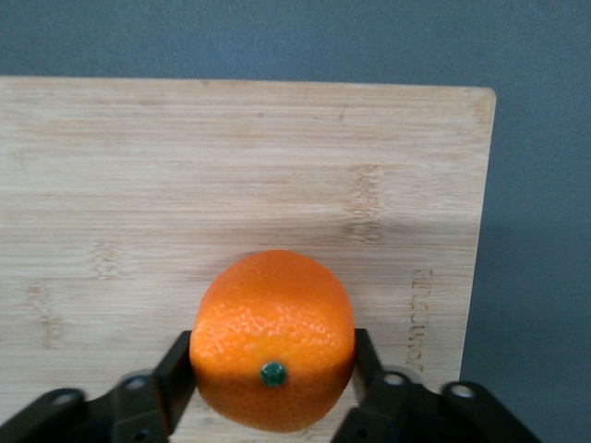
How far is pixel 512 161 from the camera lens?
177mm

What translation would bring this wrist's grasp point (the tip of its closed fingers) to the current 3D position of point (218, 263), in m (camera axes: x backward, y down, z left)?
(-0.008, -0.044, 0.028)

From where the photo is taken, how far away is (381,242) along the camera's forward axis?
17.2cm

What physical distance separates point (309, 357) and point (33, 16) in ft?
0.608

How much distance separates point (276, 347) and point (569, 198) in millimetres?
169

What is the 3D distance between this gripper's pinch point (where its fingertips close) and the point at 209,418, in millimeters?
64

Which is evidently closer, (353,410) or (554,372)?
(353,410)

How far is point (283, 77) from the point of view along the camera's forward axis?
0.165 meters

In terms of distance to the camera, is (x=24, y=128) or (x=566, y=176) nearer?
(x=24, y=128)

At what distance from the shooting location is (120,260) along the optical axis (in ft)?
0.562

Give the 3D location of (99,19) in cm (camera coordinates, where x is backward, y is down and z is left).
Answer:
(-15.7, -9.1, 8.8)

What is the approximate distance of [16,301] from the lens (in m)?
0.174

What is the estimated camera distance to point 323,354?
0.124 meters

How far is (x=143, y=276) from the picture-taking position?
6.82 inches

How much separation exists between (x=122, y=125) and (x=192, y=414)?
0.152m

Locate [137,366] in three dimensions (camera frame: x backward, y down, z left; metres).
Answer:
(-0.184, 0.073, 0.084)

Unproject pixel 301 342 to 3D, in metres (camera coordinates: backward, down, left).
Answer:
(-0.121, 0.040, -0.001)

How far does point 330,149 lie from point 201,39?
0.076 meters

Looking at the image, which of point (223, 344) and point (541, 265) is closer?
point (223, 344)

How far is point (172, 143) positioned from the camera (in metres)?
0.160

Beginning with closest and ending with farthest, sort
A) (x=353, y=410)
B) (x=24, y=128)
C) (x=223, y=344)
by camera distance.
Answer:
(x=353, y=410) → (x=223, y=344) → (x=24, y=128)

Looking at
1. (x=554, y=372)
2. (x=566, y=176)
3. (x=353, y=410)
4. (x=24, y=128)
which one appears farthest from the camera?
(x=554, y=372)

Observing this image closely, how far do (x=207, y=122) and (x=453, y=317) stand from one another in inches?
6.07

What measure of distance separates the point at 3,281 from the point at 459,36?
9.69 inches

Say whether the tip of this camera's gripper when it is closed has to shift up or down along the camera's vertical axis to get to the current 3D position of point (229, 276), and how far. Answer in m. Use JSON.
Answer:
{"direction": "up", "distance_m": 0.042}

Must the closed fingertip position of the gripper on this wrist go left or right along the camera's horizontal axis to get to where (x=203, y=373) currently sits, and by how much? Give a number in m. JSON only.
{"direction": "left", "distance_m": 0.023}

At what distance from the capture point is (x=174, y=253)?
0.171 m
